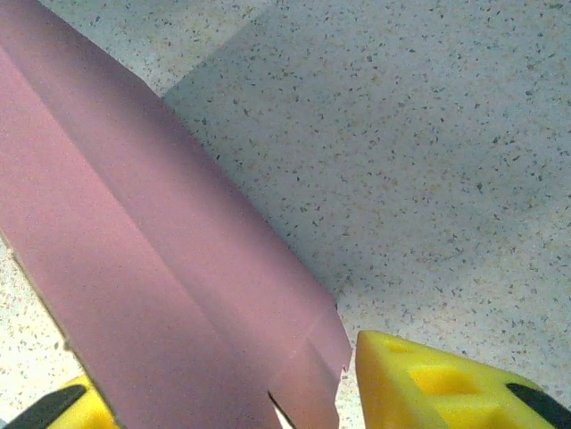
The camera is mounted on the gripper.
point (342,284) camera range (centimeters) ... 22
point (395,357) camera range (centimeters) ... 7
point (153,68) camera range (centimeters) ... 27
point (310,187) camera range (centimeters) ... 23
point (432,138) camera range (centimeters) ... 22
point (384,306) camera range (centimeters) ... 21
